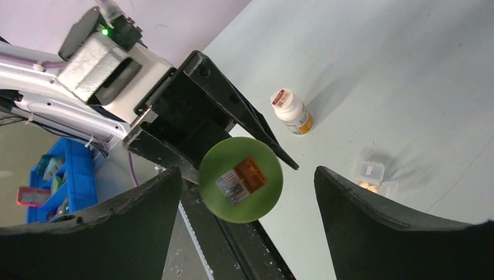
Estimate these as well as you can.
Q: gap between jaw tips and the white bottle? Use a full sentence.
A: Right now, the white bottle is 0.29m from the gripper tips.
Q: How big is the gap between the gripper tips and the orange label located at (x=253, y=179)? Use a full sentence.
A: The orange label located at (x=253, y=179) is located 0.01m from the end effector's fingertips.
